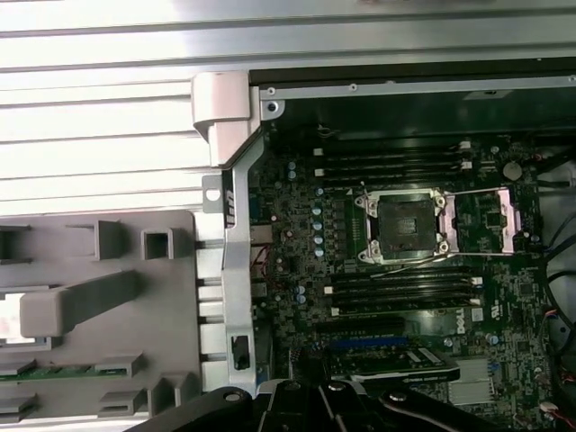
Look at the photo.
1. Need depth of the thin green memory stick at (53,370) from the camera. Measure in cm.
35.6
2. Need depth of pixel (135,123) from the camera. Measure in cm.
38.1
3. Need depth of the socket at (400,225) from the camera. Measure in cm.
36.2
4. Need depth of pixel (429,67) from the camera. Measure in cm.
21.5
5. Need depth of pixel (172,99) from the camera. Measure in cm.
38.3
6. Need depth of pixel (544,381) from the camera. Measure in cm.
36.2
